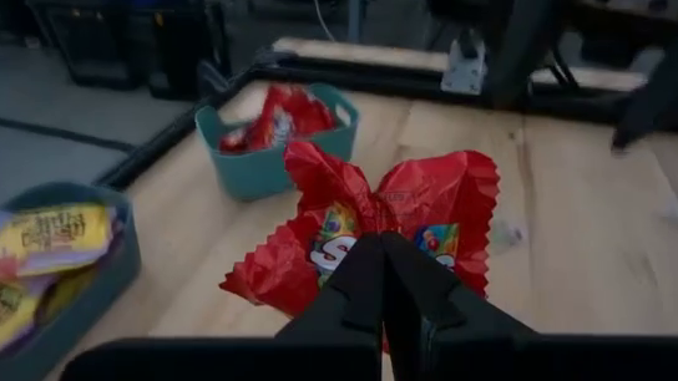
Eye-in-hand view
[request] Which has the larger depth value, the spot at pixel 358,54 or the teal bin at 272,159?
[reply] The spot at pixel 358,54 is farther.
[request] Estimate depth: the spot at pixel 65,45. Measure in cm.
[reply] Roughly 256.6 cm from the viewpoint.
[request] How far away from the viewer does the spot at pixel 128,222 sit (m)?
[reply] Depth: 0.299 m.
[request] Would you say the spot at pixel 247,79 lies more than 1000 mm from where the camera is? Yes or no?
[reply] No.
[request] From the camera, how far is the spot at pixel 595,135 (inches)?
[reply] About 18.9 in from the camera.
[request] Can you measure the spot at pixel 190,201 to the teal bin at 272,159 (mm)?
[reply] They're about 96 mm apart.
